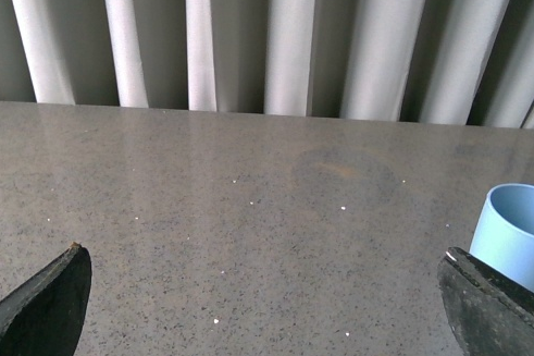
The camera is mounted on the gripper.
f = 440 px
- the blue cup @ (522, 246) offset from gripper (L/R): Right by 22.4 cm
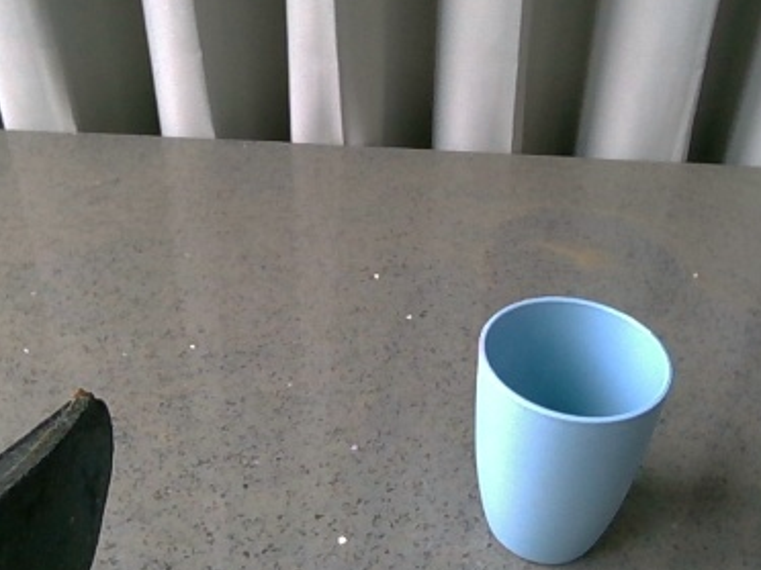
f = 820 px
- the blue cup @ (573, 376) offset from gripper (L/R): Right by 9.2 cm
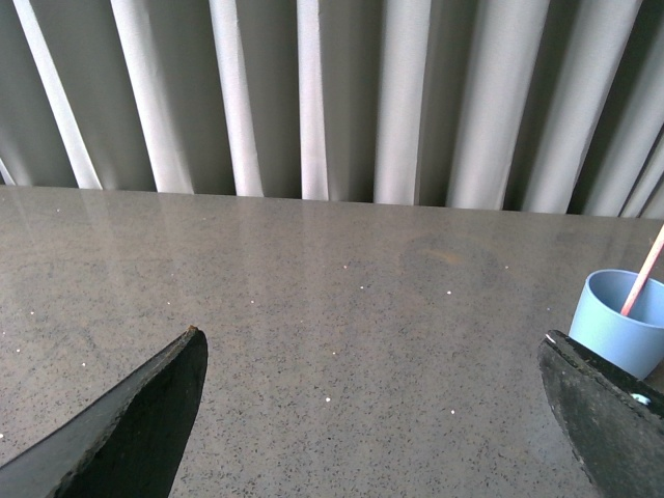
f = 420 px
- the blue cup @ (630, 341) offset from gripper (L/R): Right by 23.3 cm
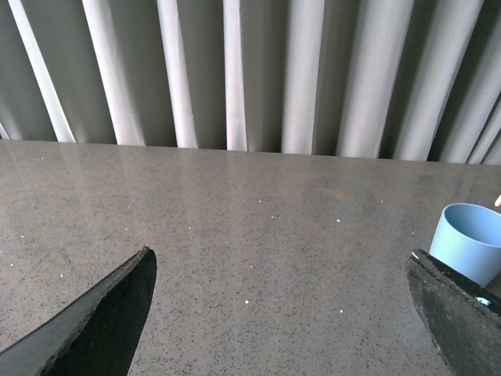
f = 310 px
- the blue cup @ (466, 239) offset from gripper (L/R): Right by 22.1 cm
